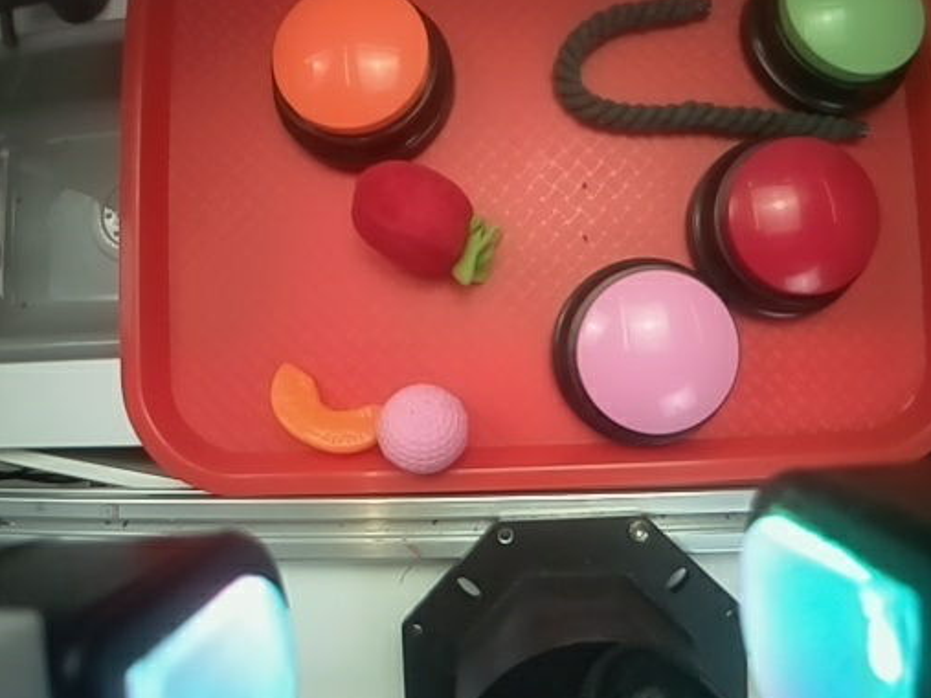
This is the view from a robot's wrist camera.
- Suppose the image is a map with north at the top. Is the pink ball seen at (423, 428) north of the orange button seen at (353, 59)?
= no
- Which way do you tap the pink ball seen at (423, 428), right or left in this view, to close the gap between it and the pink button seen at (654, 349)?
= right
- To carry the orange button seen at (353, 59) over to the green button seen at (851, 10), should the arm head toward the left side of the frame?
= no
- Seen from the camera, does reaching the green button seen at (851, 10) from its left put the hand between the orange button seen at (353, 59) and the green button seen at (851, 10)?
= yes
